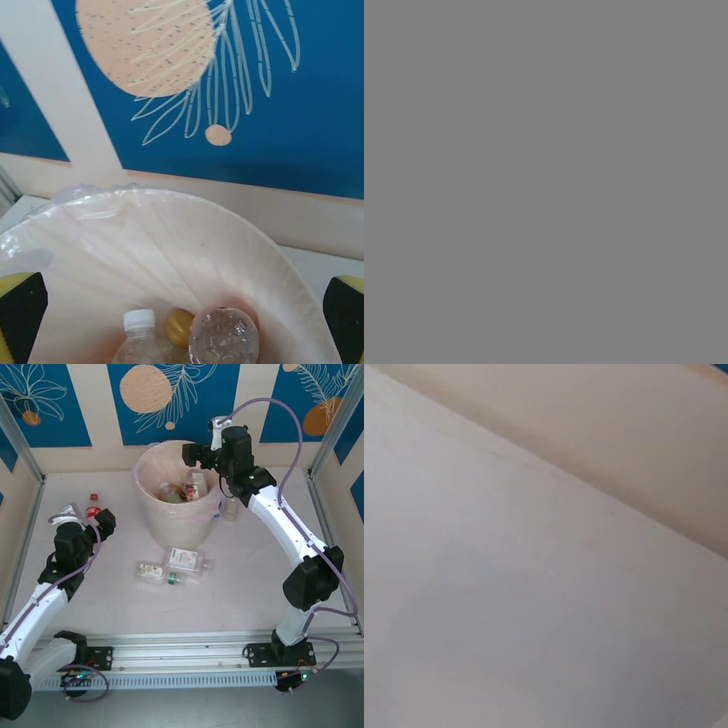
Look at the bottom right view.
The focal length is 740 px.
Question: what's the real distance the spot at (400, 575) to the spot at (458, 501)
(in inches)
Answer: It's about 3.3 in.

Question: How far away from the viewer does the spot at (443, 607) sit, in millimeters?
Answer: Estimated at 414 mm.

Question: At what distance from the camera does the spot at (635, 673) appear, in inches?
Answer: Approximately 18.0 in.

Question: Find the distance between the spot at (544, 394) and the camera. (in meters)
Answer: I'd estimate 0.530 m.

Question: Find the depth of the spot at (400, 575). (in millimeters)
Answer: I'd estimate 413 mm.

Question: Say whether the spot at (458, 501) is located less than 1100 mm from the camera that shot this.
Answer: yes

